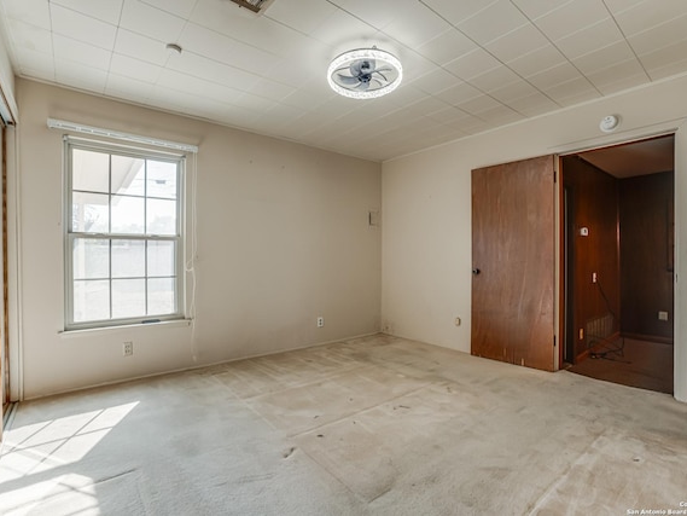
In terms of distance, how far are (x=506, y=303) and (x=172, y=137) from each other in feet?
13.1

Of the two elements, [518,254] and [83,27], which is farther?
[518,254]

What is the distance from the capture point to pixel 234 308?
415 cm

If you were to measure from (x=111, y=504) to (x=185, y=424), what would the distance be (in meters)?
0.81

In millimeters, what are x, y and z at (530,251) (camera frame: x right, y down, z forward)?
(1991, -64, 3873)

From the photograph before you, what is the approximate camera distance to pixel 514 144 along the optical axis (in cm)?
404

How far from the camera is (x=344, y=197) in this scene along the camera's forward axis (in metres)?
5.17

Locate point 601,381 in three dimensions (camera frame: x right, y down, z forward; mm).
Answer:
(2473, 1179, 3484)

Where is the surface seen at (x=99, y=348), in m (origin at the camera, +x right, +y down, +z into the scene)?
(-2.21, 0.82, 3.31)

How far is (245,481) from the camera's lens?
195 cm

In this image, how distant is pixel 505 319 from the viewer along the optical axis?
4075 millimetres

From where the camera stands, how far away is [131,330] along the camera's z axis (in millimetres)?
3478

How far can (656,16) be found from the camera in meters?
2.25

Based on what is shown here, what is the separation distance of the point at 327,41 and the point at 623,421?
3.41 metres

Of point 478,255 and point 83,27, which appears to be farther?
point 478,255

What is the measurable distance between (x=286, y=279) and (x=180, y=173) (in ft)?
5.61

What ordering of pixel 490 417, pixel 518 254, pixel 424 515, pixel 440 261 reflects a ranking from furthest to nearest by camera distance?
1. pixel 440 261
2. pixel 518 254
3. pixel 490 417
4. pixel 424 515

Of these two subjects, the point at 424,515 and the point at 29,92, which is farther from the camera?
the point at 29,92

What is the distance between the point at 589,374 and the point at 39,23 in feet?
17.6

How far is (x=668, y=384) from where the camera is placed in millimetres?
3381

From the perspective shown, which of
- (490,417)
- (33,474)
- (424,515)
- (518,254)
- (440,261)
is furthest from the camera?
(440,261)

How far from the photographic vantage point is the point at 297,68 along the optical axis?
286cm

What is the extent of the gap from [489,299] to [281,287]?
2481mm
